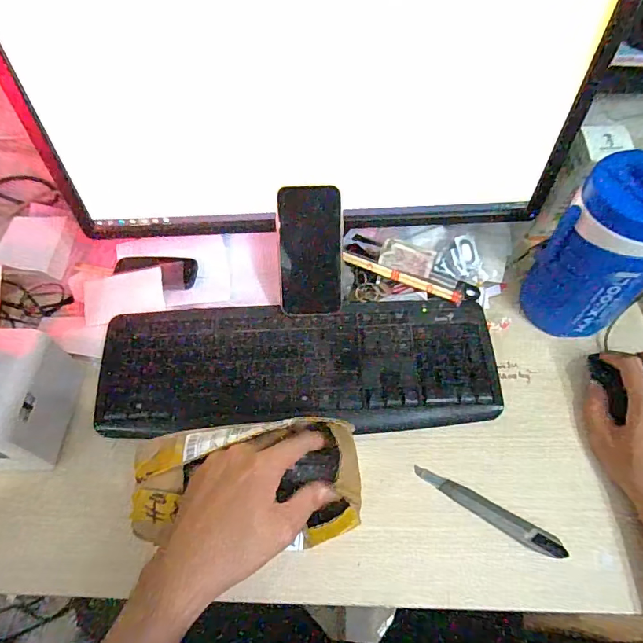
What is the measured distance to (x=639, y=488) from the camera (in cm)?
42.8

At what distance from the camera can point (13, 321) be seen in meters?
0.575

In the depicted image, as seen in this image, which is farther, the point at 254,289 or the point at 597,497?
the point at 254,289

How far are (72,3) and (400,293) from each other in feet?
1.429

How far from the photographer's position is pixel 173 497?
0.376 m

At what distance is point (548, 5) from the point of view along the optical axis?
16.55 inches

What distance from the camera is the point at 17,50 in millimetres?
390

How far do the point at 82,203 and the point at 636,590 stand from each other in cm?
67.8

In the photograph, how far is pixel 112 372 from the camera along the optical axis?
0.505 meters

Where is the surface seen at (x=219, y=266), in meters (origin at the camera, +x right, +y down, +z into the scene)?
(-0.134, -0.071, 0.589)

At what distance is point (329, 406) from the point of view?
1.589 feet

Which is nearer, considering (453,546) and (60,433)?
(453,546)

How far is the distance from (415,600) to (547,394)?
0.267 m

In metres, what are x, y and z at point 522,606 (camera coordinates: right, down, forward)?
(0.181, 0.258, 0.402)

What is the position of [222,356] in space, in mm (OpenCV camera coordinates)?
(-115, 41, 517)

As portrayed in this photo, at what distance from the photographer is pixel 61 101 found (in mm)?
435

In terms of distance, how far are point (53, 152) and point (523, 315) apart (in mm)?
569

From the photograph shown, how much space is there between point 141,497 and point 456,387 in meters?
0.334

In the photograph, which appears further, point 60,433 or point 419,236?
point 419,236

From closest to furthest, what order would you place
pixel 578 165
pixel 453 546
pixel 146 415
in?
pixel 453 546 < pixel 146 415 < pixel 578 165

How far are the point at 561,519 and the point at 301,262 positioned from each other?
37.8 centimetres

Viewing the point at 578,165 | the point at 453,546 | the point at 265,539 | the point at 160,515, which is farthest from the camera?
the point at 578,165

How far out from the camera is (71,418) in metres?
0.500
